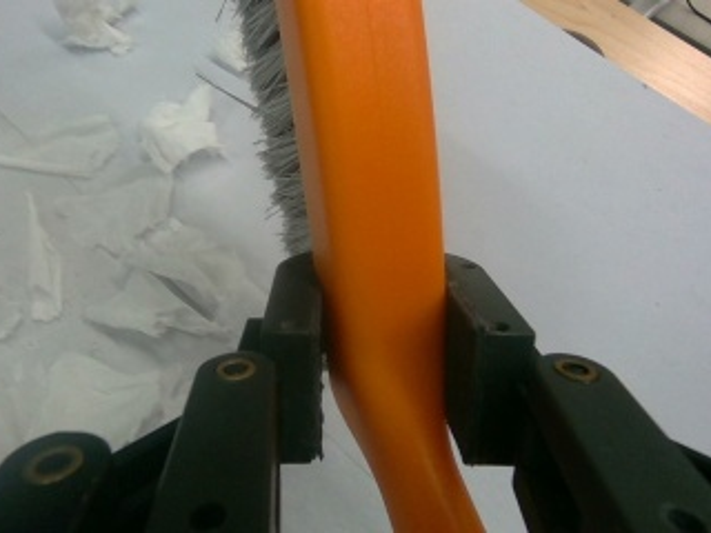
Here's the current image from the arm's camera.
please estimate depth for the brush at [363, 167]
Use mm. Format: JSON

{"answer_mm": 81}

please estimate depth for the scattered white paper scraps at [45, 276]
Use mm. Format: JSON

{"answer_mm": 200}

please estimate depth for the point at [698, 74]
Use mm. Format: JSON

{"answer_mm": 350}

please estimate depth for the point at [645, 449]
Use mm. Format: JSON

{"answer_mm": 56}

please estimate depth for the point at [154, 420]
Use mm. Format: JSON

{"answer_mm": 184}

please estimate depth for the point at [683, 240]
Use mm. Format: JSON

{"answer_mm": 268}

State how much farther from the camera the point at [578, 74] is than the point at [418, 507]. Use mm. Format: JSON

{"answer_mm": 220}

